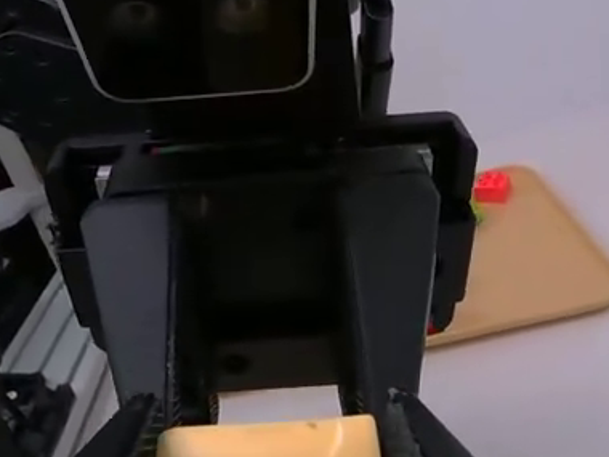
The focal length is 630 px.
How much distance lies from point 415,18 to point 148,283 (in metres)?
0.733

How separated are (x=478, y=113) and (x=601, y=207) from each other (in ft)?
0.826

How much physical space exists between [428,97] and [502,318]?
38.3 cm

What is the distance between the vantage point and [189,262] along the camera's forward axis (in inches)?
5.18

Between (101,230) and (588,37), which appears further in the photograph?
(588,37)

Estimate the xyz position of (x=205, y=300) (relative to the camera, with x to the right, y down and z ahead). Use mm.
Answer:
(-24, 17, 150)

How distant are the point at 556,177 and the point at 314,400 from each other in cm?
38.4

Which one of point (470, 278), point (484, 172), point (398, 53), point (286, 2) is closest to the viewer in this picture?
point (286, 2)

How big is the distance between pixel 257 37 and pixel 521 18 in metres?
0.762

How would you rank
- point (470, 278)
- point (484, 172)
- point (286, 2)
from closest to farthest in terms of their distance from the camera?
point (286, 2)
point (470, 278)
point (484, 172)

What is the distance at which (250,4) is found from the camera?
0.105 metres

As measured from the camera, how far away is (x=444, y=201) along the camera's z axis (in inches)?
6.18

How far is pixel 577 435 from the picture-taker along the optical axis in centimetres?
42.2

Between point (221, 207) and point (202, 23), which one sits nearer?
point (202, 23)

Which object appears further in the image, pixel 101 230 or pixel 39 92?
pixel 39 92

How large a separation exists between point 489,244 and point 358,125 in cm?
51.0

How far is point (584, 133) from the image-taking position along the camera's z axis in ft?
2.548

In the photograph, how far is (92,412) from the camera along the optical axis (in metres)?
0.565

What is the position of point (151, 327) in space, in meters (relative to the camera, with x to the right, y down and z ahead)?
(-0.027, 0.018, 0.111)

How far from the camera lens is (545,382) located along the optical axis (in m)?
0.467

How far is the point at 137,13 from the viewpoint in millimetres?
104

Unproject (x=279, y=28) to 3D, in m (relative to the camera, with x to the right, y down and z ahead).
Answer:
(-0.004, -0.036, 0.110)

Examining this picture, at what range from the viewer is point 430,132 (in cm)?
15.0
